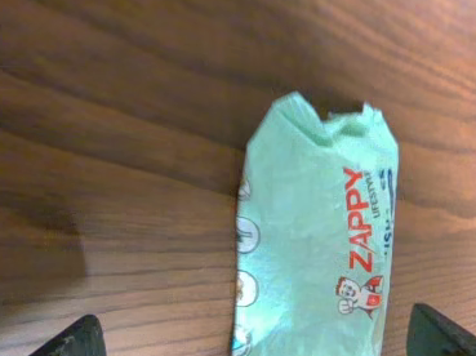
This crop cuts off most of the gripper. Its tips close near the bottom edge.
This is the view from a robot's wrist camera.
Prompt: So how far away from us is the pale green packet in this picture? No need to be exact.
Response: 15 cm

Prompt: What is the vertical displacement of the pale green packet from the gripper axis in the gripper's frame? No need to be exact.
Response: Up by 1 cm

